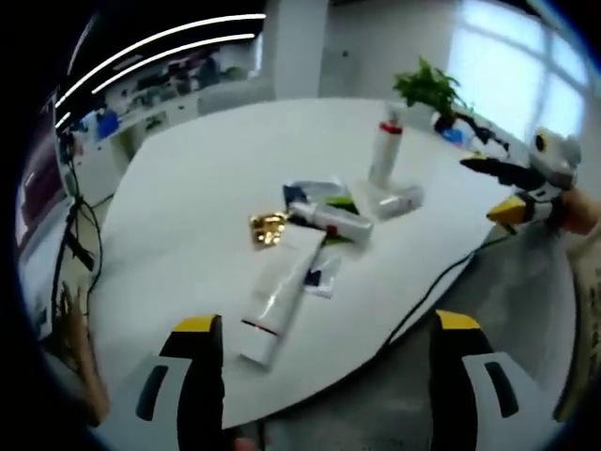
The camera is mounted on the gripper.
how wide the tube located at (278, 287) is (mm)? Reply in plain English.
The span of the tube located at (278, 287) from edge to edge is 45 mm.

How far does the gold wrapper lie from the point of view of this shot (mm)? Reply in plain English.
By my estimate, the gold wrapper is 297 mm from the camera.

